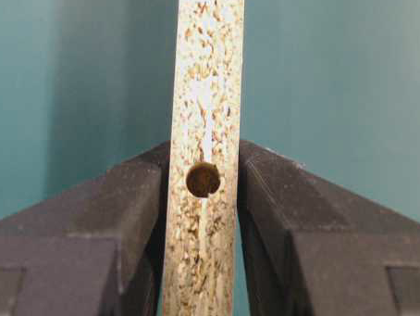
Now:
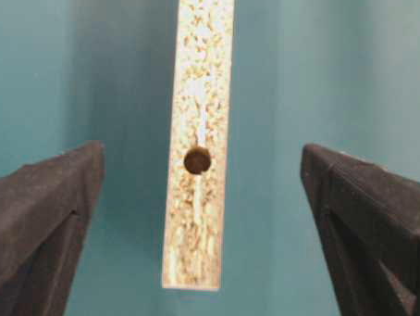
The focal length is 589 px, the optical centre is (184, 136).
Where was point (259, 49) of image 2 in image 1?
[273, 46]
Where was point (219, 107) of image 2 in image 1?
[229, 113]
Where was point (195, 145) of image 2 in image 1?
[200, 160]
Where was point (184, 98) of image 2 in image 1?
[186, 103]
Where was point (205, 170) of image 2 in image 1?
[213, 191]
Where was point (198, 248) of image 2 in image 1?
[204, 289]
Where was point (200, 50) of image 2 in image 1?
[205, 45]
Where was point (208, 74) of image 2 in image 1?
[215, 74]
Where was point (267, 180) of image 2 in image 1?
hidden
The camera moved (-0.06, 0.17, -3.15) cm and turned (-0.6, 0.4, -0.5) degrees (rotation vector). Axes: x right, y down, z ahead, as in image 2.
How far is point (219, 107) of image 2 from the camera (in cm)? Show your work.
Same point in image 1: (229, 113)
Lens distortion: small
Corrected for the turn = (229, 113) rotated by (0.6, -0.4, 0.5) degrees = (225, 107)
Shift in x = 225 − 219 = 6 px, too small to triangulate
Depth by eye ≈ 17.2 cm
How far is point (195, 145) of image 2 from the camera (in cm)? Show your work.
Same point in image 1: (200, 160)
Lens distortion: small
Corrected for the turn = (200, 160) rotated by (0.6, -0.4, 0.5) degrees = (196, 154)
Shift in y = 154 − 145 = 9 px, too small to triangulate
Depth by eye ≈ 17.0 cm
